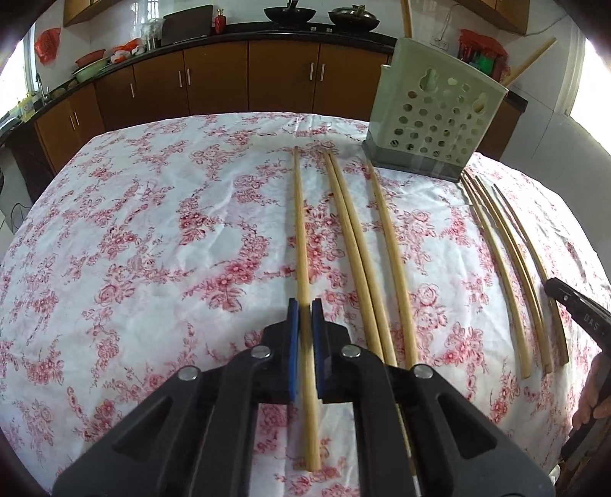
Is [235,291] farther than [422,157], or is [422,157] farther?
[422,157]

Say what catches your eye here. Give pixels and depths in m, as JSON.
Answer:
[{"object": "green chopstick holder", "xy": [435, 119], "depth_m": 0.181}, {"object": "flowery tablecloth", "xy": [153, 249], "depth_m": 0.145}]

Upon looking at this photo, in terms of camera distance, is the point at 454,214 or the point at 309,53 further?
the point at 309,53

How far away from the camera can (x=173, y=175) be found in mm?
197

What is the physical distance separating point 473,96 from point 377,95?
0.345 ft

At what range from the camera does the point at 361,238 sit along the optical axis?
16.1 cm

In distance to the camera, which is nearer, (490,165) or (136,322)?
(136,322)

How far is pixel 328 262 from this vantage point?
0.500ft

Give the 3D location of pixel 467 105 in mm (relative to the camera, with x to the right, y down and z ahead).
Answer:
(164, -145, 159)

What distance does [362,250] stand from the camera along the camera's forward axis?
156mm

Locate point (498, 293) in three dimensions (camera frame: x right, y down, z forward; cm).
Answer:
(16.5, 3.8, 14.6)

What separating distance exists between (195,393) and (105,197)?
0.757 ft

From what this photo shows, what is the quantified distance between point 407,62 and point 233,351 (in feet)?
0.810

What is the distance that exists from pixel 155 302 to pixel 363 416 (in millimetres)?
129

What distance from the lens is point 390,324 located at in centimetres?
12.9

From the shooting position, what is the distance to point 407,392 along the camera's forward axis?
6.4 cm

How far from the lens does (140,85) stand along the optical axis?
0.909 meters

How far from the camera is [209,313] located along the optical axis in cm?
12.3
